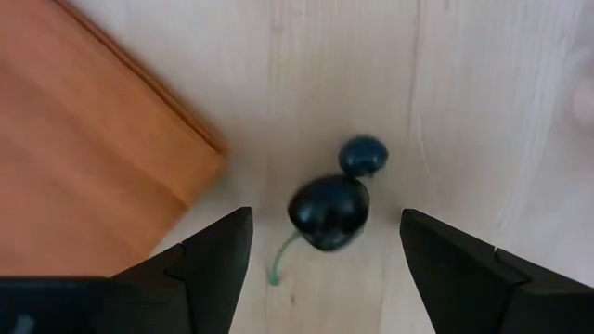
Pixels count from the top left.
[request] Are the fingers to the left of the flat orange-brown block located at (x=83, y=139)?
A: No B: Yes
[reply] A
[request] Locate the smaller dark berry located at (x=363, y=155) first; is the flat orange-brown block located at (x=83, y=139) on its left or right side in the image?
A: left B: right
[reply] A
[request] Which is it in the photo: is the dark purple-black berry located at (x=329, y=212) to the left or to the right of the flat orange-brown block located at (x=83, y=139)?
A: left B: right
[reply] B
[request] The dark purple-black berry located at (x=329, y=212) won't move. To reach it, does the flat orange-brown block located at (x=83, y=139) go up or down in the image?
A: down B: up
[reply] A
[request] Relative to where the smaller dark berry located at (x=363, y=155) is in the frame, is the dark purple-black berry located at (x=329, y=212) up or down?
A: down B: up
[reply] A
